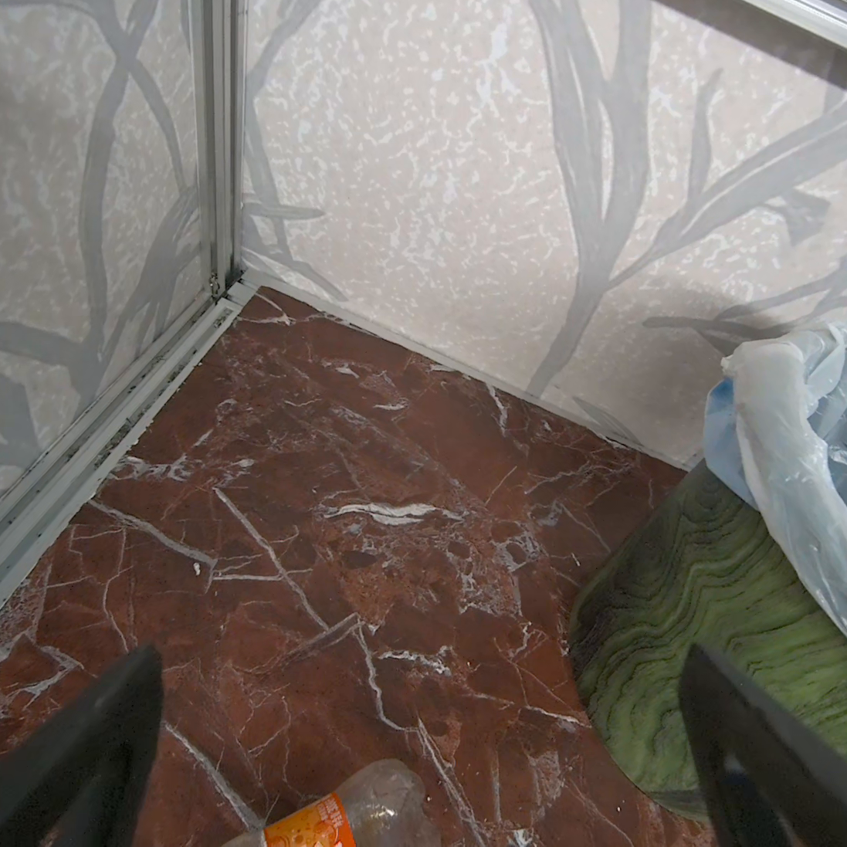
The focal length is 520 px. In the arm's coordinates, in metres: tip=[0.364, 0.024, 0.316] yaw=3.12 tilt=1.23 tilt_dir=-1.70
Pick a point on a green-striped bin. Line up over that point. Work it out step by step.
Green-striped bin: at (724, 602)
Where the gripper would land: (271, 839)
Error right in the image: about 0.205 m
Error up in the image: about 0.079 m
Image right, in the arm's axes = (cos(yaw), sin(yaw)) = (cos(3.12), sin(3.12)) = (-1.000, 0.022)
Image up, in the arm's axes = (-sin(yaw), cos(yaw)) = (-0.022, -1.000)
Move = error right * image right + error up * image up = 0.205 * (-1.000, 0.022) + 0.079 * (-0.022, -1.000) = (-0.207, -0.074) m
Target = tip + move = (0.364, 0.024) + (-0.207, -0.074) = (0.157, -0.050) m
Distance to move = sqrt((-0.207)^2 + (-0.074)^2) = 0.220 m
Already lined up (within 0.02 m)? 0.220 >= 0.02, so no
